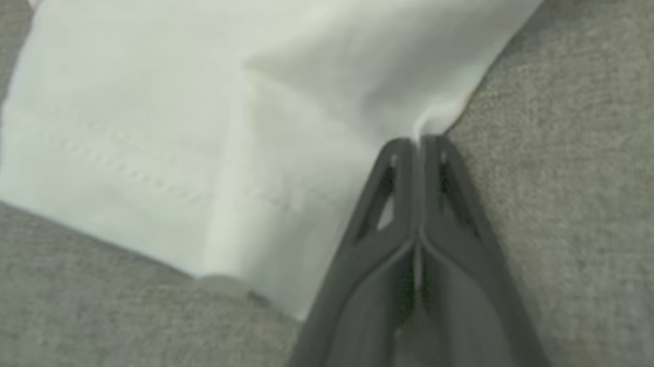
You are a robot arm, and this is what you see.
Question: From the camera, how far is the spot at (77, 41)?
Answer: 11.3 cm

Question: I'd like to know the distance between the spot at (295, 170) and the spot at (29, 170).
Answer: 4.9 cm

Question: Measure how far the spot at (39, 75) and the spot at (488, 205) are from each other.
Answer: 8.5 cm

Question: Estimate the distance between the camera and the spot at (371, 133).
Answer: 9.4 cm

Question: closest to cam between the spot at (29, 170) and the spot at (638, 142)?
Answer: the spot at (638, 142)

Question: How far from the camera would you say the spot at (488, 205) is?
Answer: 8.5 cm

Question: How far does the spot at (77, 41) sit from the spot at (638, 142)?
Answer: 10.0 cm

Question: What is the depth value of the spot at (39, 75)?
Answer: 11.1 cm

